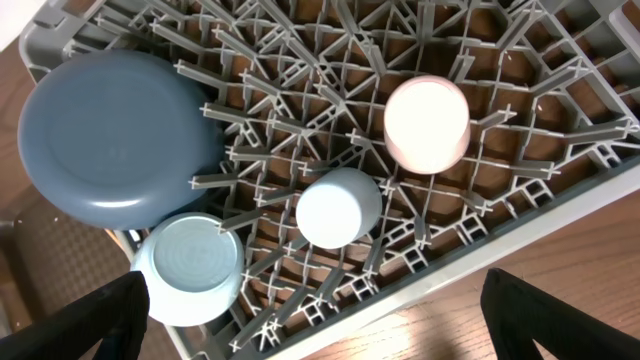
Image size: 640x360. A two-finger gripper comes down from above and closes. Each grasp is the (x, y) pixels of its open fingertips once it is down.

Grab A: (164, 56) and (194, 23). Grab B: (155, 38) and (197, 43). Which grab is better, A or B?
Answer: B

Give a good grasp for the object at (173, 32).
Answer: [[169, 49], [184, 24]]

